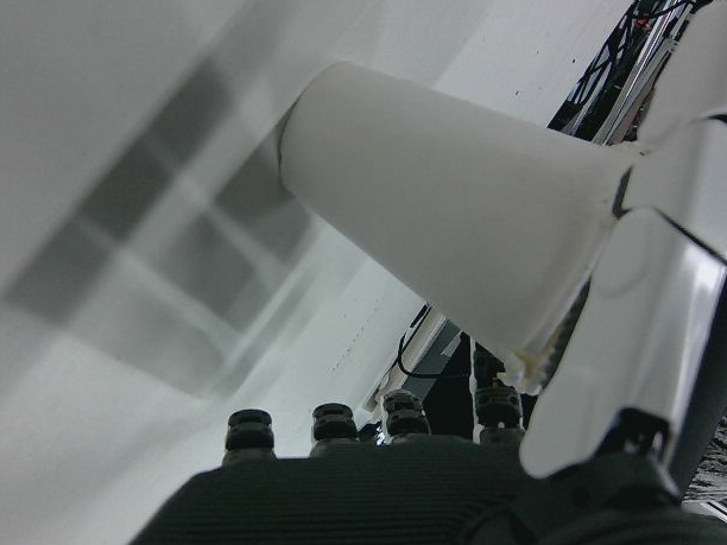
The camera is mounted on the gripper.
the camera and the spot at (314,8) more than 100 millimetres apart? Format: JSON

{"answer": true}

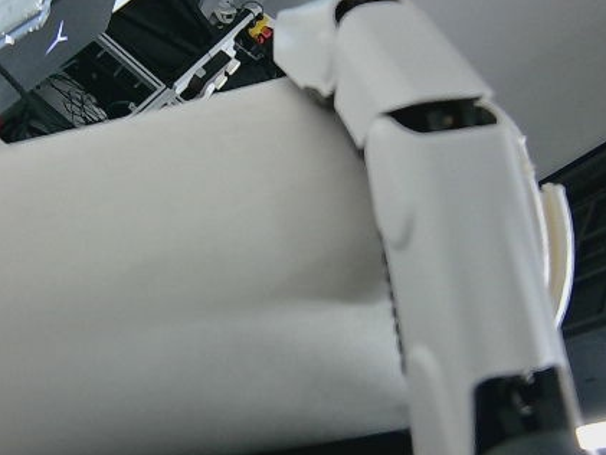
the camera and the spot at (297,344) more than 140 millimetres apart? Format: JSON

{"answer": false}

